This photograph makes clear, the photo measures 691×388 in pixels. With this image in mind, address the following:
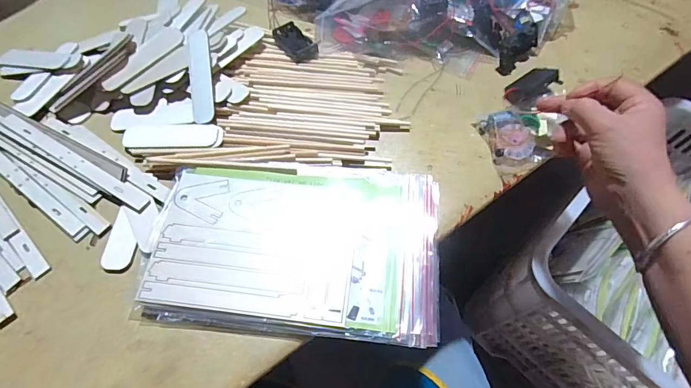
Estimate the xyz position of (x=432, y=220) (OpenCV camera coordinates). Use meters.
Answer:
(0.086, 0.027, 0.389)

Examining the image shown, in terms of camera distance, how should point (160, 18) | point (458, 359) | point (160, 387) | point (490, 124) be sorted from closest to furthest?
point (160, 387) < point (490, 124) < point (160, 18) < point (458, 359)

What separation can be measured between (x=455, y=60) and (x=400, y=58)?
70 millimetres

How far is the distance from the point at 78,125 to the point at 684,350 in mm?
608

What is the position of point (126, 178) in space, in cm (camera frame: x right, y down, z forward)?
(-22.5, -1.6, 40.3)

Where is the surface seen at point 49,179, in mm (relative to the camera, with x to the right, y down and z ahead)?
(-306, -15, 406)

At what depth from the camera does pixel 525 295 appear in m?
0.534

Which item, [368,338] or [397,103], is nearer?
[368,338]

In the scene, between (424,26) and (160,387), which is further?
(424,26)

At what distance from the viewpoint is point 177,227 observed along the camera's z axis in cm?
36.6

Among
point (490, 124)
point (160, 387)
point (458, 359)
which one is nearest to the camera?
point (160, 387)

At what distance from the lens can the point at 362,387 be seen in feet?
2.021

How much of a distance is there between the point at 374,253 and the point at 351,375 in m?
0.357

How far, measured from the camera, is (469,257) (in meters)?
0.904

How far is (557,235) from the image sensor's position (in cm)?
50.0

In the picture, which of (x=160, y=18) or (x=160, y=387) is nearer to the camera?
(x=160, y=387)

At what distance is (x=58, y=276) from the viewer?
0.364m

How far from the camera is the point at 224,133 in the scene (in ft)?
1.388

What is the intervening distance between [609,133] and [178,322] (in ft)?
1.317

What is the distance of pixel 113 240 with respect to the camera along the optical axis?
376mm

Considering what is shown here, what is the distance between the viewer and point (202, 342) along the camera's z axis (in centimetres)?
33.7

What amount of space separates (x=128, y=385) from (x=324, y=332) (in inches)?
6.39

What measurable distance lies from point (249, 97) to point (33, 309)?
0.287 metres
